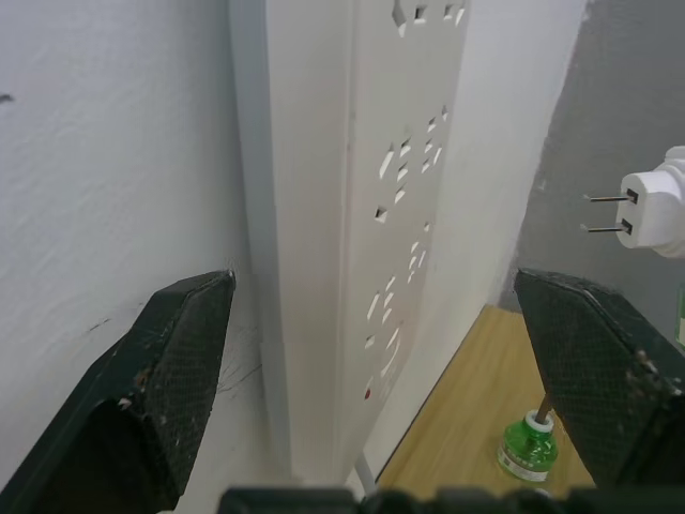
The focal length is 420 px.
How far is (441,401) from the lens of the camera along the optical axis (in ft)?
1.361

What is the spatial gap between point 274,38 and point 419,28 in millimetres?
42

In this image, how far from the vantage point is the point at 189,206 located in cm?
9.4

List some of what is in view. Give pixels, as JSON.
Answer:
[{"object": "strip", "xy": [364, 215]}]

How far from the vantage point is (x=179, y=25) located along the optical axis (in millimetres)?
80

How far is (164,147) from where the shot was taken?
86 mm

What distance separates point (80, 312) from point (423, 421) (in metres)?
0.364

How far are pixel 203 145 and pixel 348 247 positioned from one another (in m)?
0.039

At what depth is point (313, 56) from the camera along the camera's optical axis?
0.072 meters

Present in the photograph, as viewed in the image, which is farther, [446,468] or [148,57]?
[446,468]

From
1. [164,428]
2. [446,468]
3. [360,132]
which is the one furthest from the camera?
[446,468]

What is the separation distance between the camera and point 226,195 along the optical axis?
0.324ft

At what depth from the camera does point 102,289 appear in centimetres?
8.6

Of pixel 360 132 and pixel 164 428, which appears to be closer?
pixel 164 428

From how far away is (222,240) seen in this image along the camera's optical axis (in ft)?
0.334

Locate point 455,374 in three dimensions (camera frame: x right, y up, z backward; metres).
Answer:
(0.125, -0.127, -0.451)

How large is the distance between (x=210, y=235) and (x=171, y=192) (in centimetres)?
1.3

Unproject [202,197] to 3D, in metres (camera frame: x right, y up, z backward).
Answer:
(-0.031, 0.013, -0.095)
